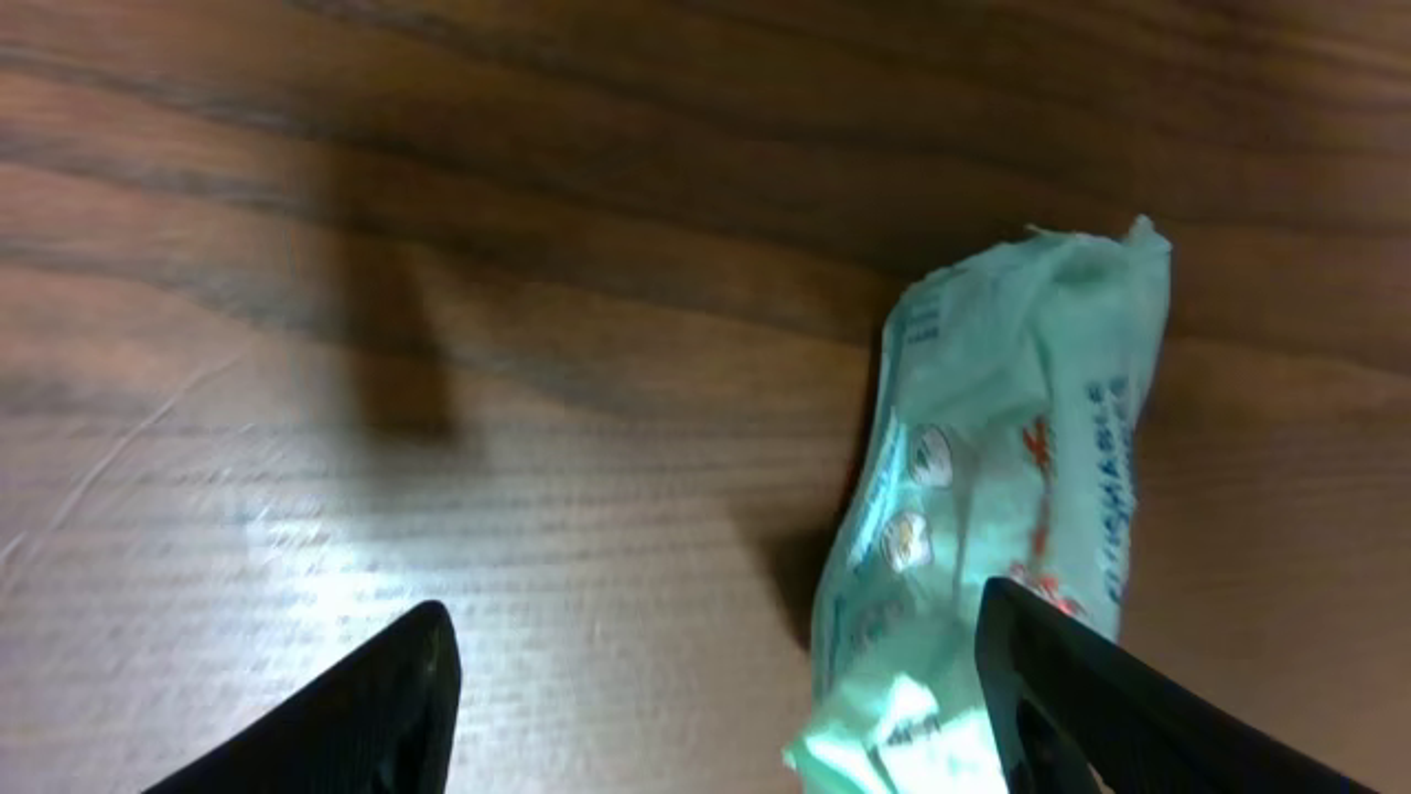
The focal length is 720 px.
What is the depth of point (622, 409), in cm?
12.9
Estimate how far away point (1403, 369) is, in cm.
19.1
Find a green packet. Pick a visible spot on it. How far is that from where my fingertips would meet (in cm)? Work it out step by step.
Where the fingertips would meet: pixel (697, 656), depth ≈ 9.5 cm
Green packet: pixel (1021, 338), depth ≈ 11.1 cm
Forward = object depth - fingertip depth = 11.1 - 9.5 = 1.6 cm
Right of the fingertips ≈ 5.0 cm
Down from the fingertips ≈ -4.3 cm
Straight-line distance = sqrt(forward^2 + right^2 + down^2) = sqrt(1.6^2 + 5.0^2 + (-4.3)^2) = 6.8 cm
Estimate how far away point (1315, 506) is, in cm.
19.4
